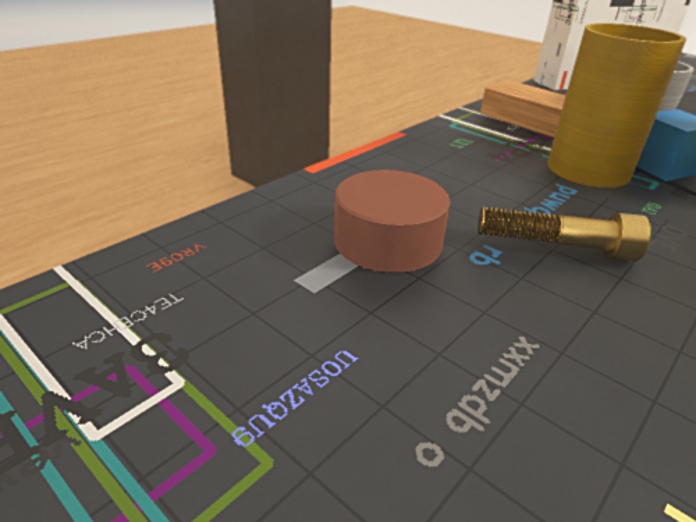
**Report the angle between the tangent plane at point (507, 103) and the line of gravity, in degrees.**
1°

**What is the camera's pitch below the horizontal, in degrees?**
35°

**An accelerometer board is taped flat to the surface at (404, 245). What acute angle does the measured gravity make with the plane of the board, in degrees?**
0°

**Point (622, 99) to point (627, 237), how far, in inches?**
4 in

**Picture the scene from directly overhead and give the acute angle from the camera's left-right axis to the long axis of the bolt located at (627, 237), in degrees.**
9°

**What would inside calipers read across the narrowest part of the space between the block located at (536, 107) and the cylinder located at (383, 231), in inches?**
7 in

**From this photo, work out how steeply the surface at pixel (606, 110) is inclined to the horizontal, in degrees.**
90°

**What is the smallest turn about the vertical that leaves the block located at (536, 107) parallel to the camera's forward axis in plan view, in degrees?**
45°

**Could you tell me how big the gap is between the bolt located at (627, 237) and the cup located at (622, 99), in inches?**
3 in

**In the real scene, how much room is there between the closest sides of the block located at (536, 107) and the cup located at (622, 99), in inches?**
1 in

